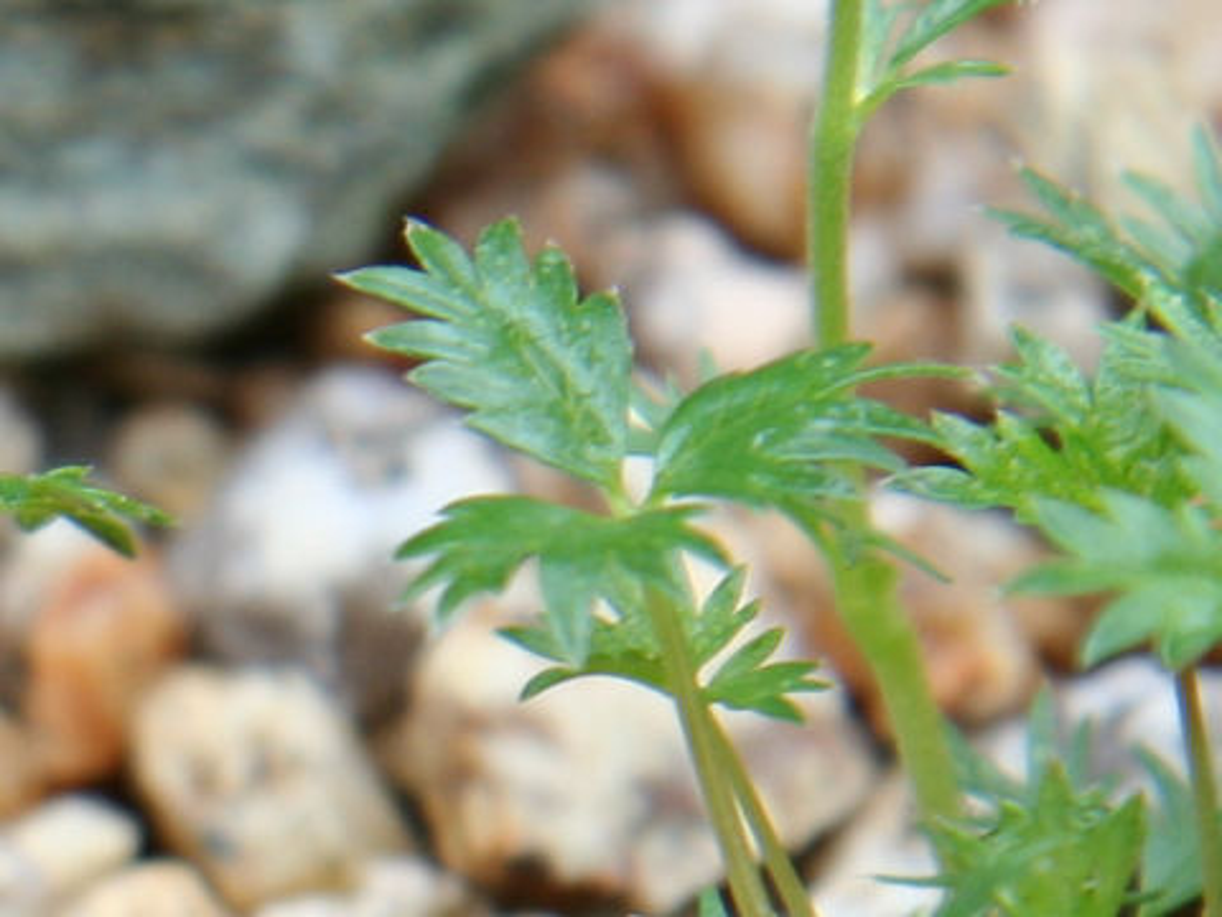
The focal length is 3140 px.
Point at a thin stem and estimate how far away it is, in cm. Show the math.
Position in the image: (899, 681)
Edges: (841, 546), (948, 864)
Apparent size = √((948 - 841)² + (864 - 546)²) = 336 px
Physical size ≈ 1.7 cm
Depth = focal length · physical size / apparent size = 3140 · 1.7 / 336 = 15.9 cm
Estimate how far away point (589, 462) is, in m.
0.136
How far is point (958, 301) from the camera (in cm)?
23.5
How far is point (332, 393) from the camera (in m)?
0.231
